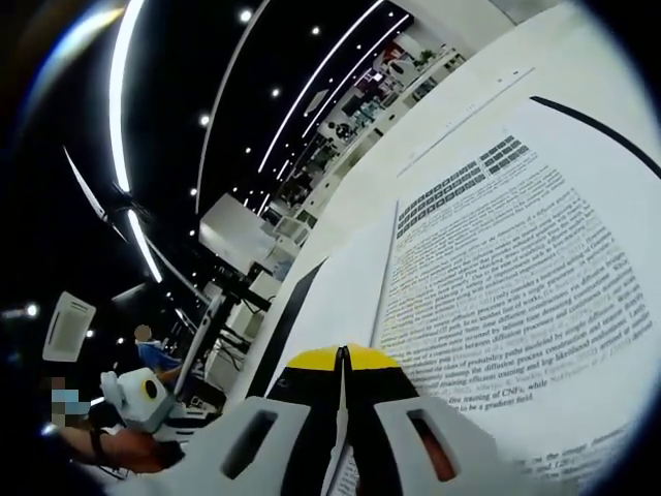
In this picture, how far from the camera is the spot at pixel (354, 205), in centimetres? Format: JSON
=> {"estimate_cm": 45.3}
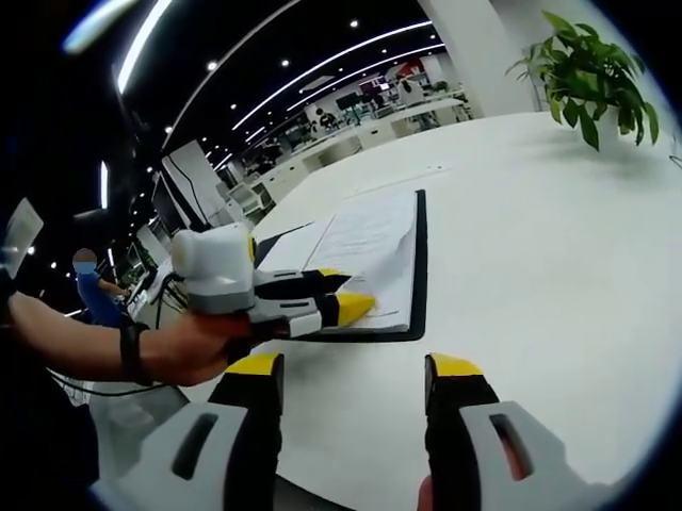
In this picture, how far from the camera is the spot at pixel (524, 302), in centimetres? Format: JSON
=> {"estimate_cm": 16.0}
